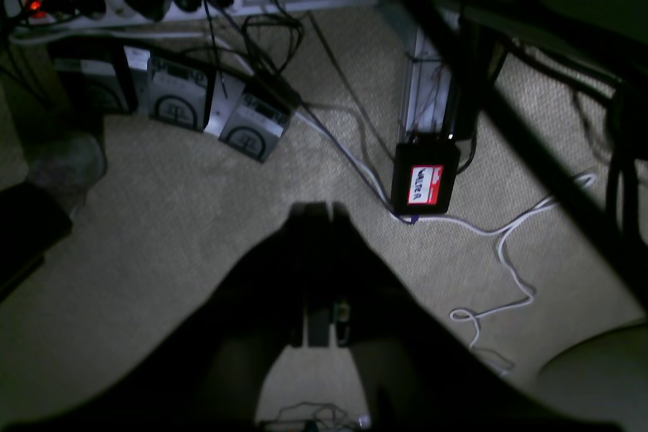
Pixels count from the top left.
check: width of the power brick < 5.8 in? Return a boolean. True
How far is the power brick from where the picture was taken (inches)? 23.0
